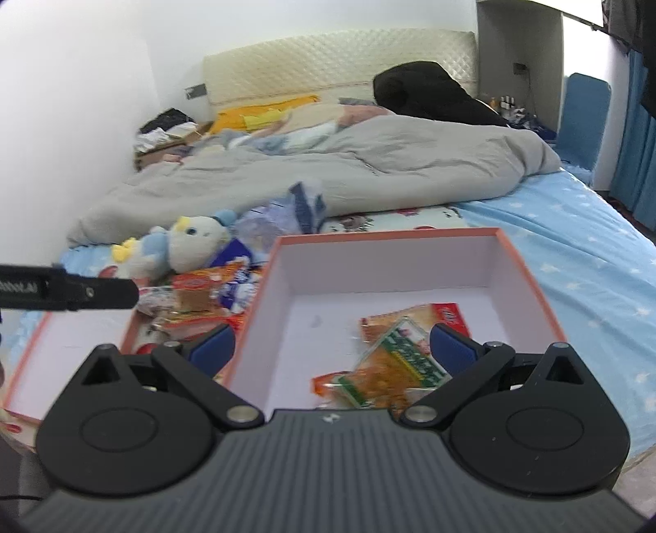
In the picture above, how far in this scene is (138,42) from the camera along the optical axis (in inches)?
56.97

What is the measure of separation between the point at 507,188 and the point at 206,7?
2.166 meters

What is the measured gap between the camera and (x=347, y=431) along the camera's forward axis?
5.1 centimetres

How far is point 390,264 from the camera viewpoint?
452 millimetres

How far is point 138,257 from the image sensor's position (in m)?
0.523

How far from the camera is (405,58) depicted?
159.1 centimetres

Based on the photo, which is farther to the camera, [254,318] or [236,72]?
[236,72]

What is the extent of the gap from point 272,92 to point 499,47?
1.576 metres

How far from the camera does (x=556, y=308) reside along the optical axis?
38.7 centimetres

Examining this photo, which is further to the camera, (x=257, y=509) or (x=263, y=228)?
(x=263, y=228)

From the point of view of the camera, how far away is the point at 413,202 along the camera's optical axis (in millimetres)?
667

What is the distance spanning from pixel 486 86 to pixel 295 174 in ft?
5.682

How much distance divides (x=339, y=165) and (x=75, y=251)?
2.939 ft

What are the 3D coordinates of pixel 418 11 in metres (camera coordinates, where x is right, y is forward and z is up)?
(0.558, 1.444, 1.572)

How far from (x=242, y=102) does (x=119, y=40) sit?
104.7 centimetres

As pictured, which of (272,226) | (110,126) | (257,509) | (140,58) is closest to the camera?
(257,509)

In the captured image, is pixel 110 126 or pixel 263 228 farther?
pixel 110 126

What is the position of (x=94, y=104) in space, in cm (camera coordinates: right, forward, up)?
(-136.0, 117.7, 85.5)

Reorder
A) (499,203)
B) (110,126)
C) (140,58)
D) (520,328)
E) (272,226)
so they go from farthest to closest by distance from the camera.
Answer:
1. (140,58)
2. (110,126)
3. (499,203)
4. (272,226)
5. (520,328)

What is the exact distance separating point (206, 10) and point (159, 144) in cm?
102.5

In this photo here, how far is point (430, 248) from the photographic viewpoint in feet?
1.405

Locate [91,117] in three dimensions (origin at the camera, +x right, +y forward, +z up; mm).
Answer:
(-1350, 1174, 763)

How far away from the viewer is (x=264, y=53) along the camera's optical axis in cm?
159.9
